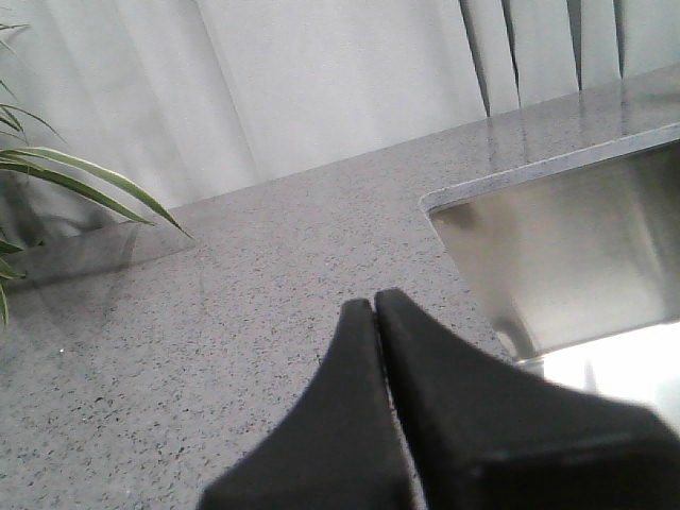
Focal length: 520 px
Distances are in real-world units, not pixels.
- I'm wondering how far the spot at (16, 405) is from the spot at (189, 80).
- 383 millimetres
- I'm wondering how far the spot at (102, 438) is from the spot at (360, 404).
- 306 millimetres
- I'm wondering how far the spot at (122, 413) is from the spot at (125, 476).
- 57 millimetres
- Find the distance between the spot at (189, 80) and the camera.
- 608 millimetres
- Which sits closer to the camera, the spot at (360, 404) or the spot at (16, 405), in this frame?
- The spot at (360, 404)
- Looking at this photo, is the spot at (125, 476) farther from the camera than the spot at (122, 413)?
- Nope
